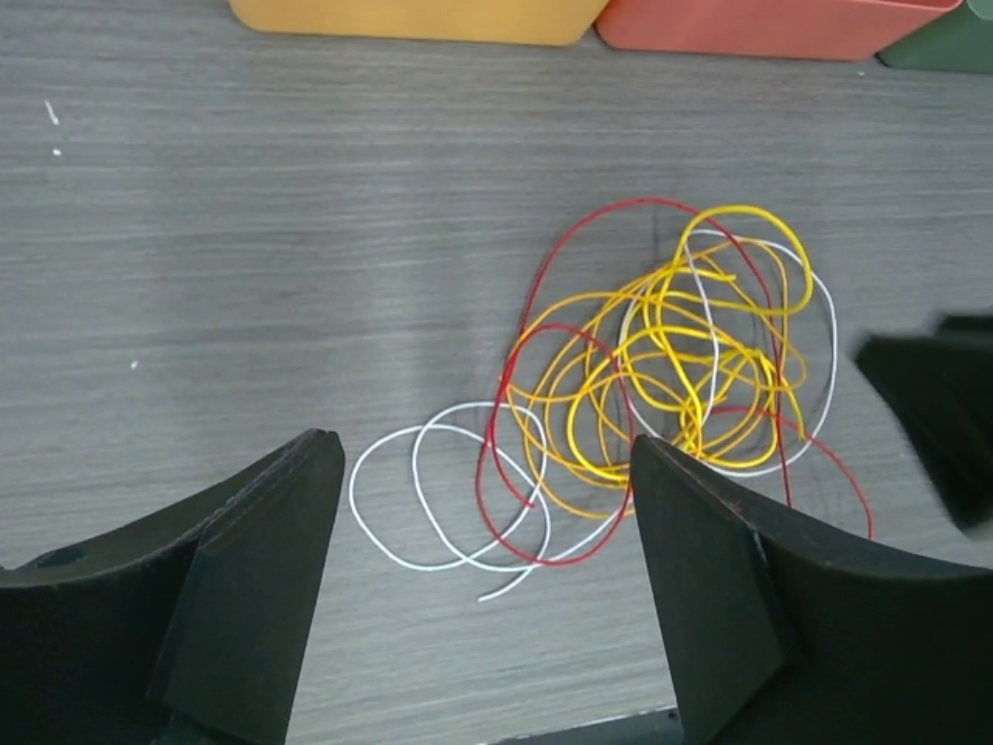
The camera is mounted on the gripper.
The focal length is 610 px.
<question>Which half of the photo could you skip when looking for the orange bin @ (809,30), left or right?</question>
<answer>Left</answer>
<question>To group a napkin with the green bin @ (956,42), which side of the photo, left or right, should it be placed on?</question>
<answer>Right</answer>
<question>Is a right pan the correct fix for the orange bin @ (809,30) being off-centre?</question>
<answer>Yes</answer>
